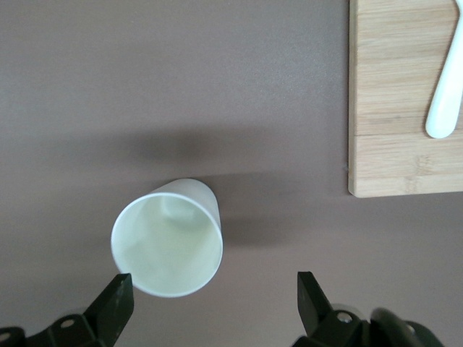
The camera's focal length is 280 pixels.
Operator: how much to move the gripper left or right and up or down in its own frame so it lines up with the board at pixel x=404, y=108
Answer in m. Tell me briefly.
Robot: Move 0.152 m right and 0.106 m up.
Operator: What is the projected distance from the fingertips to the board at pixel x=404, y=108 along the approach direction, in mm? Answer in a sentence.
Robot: The along-axis distance from the fingertips to the board at pixel x=404, y=108 works out to 74 mm.
